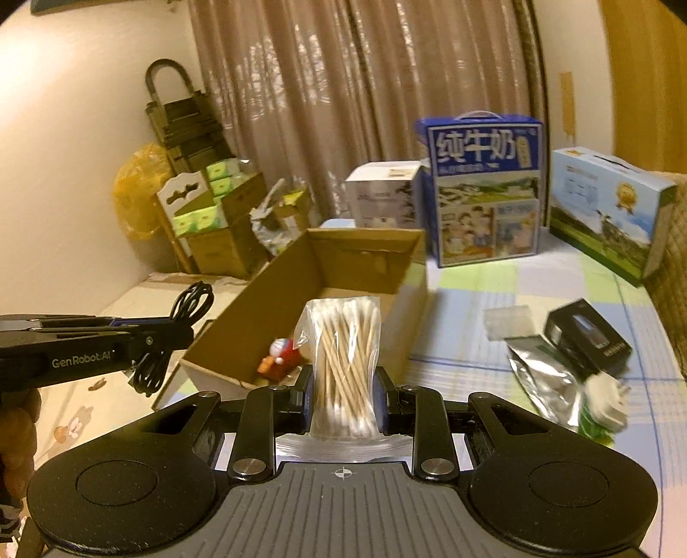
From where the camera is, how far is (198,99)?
1640 mm

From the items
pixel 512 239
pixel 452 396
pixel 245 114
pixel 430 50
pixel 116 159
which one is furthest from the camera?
pixel 245 114

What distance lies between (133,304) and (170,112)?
1141 millimetres

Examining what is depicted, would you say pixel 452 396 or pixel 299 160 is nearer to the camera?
pixel 452 396

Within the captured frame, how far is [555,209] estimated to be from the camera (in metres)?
0.596

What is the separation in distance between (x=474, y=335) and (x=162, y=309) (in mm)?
1293

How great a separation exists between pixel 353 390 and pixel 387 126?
5.164 ft

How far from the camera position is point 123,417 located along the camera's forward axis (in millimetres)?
758

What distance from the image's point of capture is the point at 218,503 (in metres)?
0.046

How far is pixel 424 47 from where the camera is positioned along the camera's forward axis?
1123 millimetres

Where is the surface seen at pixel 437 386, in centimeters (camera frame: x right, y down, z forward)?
(12.4, 11.9, 39.9)

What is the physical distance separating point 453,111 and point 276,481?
5.408 ft

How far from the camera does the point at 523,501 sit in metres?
0.042

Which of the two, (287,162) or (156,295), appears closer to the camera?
(156,295)

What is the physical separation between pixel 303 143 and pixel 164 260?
104.7 cm

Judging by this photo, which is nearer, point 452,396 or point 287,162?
point 452,396

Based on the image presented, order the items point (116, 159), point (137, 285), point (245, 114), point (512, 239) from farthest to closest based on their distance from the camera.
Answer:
1. point (245, 114)
2. point (137, 285)
3. point (116, 159)
4. point (512, 239)

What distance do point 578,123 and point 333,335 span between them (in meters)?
1.077

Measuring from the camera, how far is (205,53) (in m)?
1.481

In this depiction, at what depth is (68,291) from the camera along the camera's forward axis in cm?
116.4

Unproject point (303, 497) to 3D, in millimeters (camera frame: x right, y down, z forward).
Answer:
(-7, 36, 49)

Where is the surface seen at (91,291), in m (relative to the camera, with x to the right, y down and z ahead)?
(-1.304, -0.024, 1.286)

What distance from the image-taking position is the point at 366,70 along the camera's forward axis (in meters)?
1.265
